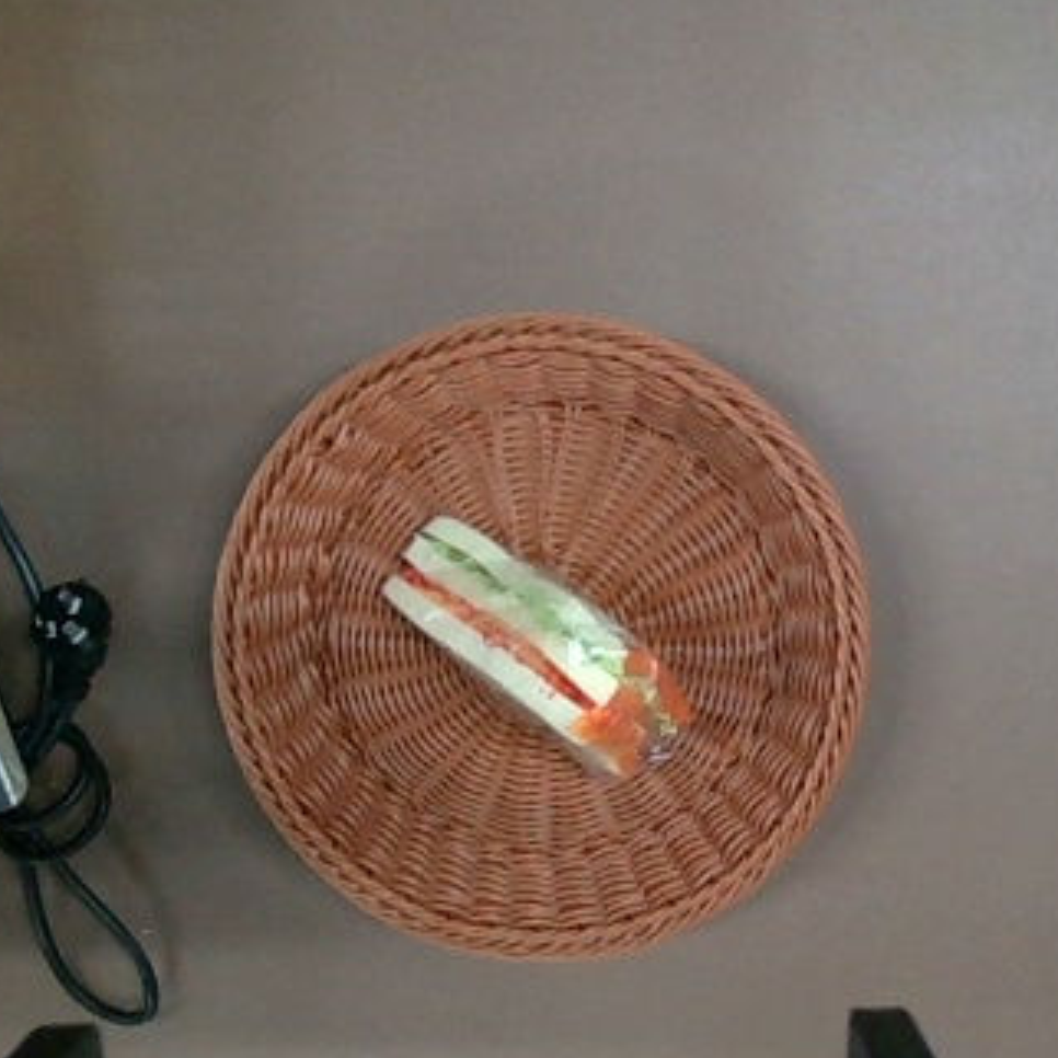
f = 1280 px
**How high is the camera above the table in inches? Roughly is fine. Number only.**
24

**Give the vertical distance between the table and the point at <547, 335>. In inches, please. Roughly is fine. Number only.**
2

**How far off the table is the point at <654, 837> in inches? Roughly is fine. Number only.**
1

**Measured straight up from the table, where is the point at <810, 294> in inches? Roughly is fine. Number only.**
0

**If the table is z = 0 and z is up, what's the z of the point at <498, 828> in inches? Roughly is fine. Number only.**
1

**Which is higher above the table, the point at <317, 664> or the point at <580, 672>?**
point at <580, 672>

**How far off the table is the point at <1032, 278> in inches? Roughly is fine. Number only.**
0

